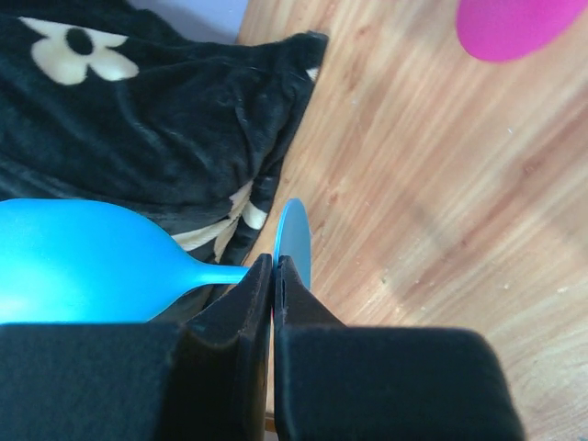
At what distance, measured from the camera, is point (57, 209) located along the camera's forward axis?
17.6 cm

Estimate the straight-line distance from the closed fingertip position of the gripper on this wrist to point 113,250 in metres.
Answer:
0.080

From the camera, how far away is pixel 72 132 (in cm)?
30.6

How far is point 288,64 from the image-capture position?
0.346 metres

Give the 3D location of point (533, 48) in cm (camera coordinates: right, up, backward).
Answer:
(12.7, 8.9, -18.6)

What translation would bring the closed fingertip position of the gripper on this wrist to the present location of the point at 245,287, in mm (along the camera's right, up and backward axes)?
(-7, -1, 44)

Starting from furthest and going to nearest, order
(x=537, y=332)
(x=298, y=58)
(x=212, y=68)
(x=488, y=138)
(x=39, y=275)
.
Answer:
1. (x=212, y=68)
2. (x=298, y=58)
3. (x=488, y=138)
4. (x=537, y=332)
5. (x=39, y=275)

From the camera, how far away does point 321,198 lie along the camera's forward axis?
0.335m

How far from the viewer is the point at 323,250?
0.328 metres

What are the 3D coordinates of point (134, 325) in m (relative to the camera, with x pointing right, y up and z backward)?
(-0.015, -0.010, -0.034)

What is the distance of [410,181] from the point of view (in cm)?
25.0

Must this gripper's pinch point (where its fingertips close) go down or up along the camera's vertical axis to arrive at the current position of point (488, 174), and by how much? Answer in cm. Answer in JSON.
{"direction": "up", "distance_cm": 4.5}

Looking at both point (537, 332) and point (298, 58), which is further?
point (298, 58)

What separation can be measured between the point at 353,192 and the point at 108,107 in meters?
0.229

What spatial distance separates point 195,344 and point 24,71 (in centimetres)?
37.3

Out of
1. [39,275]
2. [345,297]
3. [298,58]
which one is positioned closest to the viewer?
[39,275]

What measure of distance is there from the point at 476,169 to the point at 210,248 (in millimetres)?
285

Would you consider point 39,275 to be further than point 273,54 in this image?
No

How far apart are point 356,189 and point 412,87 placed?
0.289ft

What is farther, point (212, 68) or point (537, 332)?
point (212, 68)

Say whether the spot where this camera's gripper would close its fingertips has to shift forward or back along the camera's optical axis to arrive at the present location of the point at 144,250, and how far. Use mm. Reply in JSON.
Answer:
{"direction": "forward", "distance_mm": 24}

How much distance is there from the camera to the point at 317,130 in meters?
0.343

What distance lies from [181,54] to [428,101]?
0.879 ft

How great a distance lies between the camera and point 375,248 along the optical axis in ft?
0.903

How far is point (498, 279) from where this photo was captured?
197 millimetres

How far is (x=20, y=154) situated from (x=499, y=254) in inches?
14.54

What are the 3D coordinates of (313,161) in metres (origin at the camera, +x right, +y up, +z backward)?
(0.022, 0.055, -0.346)
